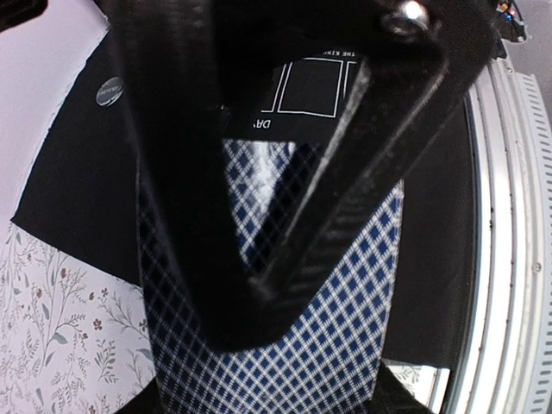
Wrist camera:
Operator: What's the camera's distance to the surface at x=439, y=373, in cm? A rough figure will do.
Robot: 22 centimetres
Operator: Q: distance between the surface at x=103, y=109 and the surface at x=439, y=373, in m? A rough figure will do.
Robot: 0.60 metres
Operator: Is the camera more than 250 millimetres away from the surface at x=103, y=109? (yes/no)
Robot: yes
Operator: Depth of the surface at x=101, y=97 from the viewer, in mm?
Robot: 443 millimetres
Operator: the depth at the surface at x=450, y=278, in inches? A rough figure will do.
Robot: 9 inches
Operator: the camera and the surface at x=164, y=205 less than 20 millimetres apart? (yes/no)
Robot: no
